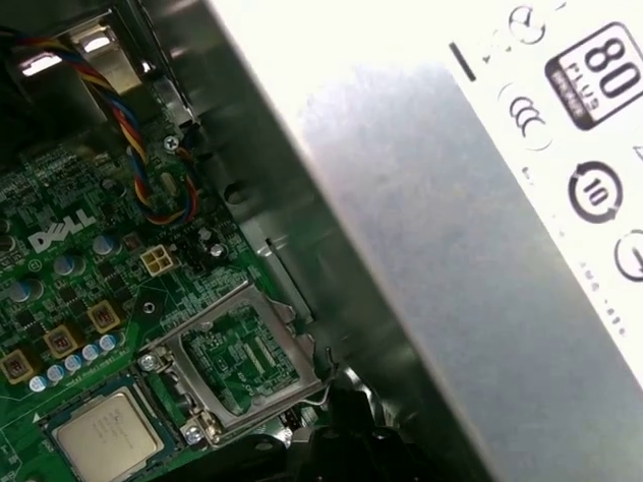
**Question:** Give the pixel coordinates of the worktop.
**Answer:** not in frame

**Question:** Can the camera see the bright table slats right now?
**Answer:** nope

